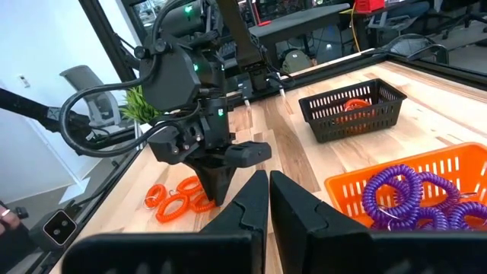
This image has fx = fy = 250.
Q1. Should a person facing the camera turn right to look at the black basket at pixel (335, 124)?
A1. No

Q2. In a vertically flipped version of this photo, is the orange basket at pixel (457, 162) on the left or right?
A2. Right

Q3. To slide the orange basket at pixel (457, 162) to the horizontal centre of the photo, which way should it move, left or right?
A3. Left

